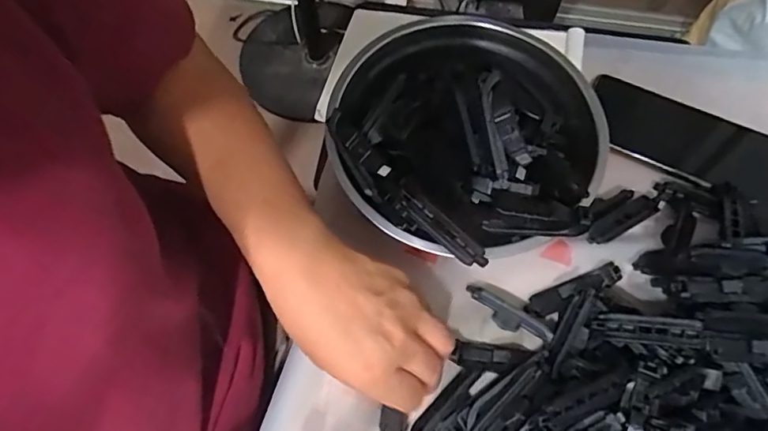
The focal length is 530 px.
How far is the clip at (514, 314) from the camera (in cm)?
38.0
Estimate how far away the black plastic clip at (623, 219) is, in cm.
42.0
